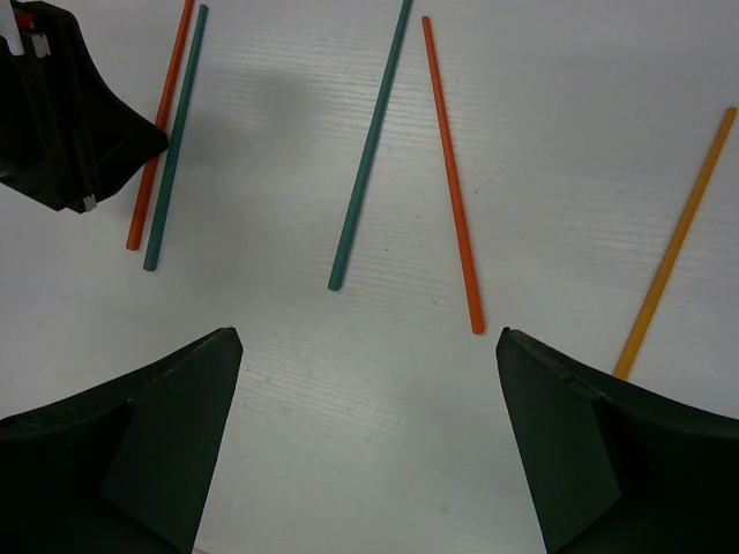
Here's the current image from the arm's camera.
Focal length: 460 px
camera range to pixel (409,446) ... 28 cm
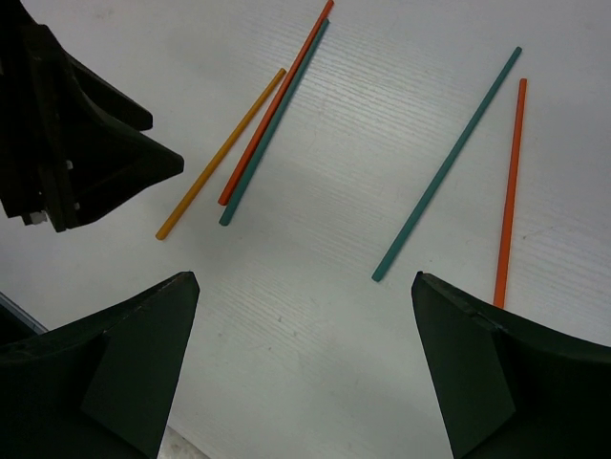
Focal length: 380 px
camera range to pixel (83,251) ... 38 cm
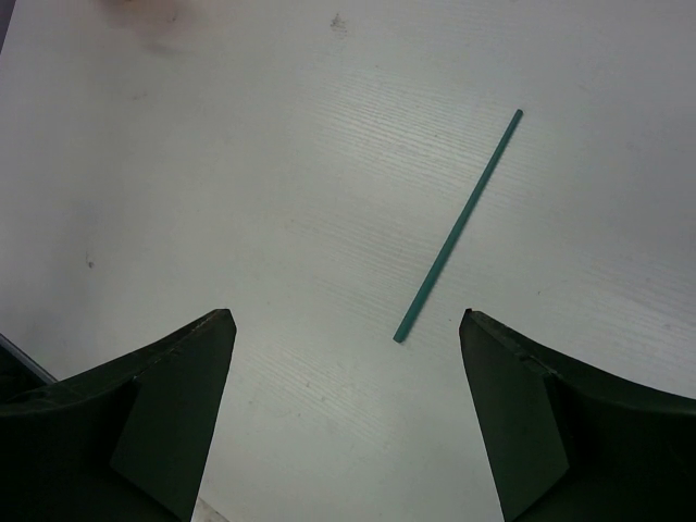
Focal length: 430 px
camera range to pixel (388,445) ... 32 cm
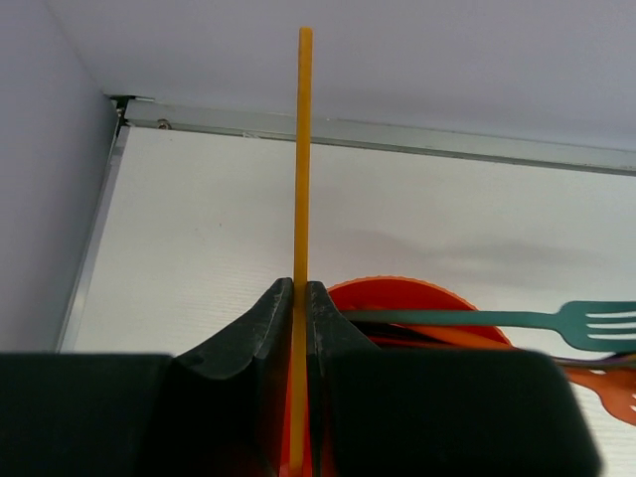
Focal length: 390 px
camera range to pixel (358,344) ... 9 cm
